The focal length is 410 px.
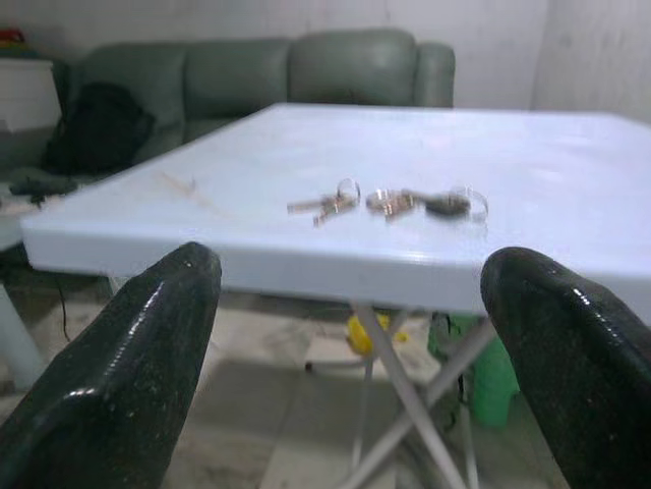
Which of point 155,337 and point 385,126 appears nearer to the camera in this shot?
point 155,337

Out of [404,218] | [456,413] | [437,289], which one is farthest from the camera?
[456,413]

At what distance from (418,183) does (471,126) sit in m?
0.38

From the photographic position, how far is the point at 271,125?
787 millimetres

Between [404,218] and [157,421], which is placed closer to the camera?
[157,421]

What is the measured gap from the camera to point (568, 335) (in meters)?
0.07

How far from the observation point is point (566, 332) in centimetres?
7.1

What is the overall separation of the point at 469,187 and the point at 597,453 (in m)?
0.39

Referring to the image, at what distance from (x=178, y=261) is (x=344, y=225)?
0.27m

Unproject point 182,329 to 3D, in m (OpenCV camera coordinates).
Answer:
(-0.026, 0.016, 0.076)

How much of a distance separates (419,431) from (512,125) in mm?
547

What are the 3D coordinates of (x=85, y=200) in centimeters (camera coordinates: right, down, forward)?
(-24.5, -4.3, 42.4)

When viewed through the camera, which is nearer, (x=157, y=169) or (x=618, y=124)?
(x=157, y=169)

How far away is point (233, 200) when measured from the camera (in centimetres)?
41.0

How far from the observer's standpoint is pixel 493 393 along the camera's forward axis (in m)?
0.94

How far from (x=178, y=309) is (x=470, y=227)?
30.0 centimetres

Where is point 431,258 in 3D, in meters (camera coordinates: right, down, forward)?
(0.076, 0.011, 0.293)

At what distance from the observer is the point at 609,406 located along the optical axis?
61 millimetres

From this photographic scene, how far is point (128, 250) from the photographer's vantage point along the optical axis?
341 millimetres

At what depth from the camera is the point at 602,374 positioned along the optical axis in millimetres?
63

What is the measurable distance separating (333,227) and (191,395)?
0.27 m

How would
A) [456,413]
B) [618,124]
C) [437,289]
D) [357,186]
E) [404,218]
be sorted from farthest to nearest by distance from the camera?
[456,413]
[618,124]
[357,186]
[404,218]
[437,289]

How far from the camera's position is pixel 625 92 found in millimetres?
1039
